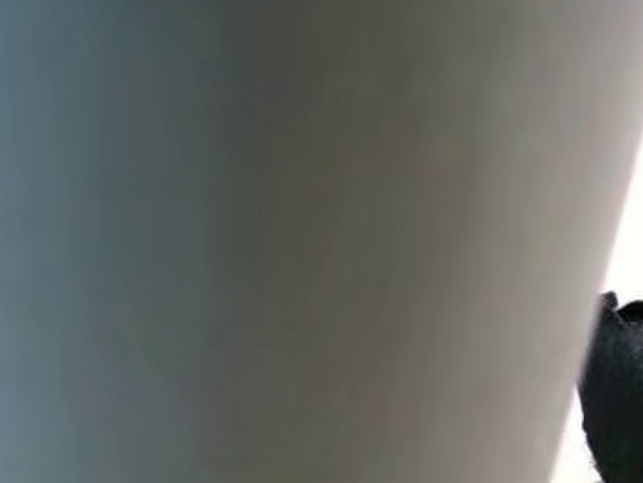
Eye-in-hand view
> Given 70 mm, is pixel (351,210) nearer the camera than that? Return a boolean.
True
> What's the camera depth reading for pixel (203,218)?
45 mm
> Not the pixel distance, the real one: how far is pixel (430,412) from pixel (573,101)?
24 mm
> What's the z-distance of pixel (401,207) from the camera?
46 mm
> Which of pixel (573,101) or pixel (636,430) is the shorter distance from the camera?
Pixel (573,101)
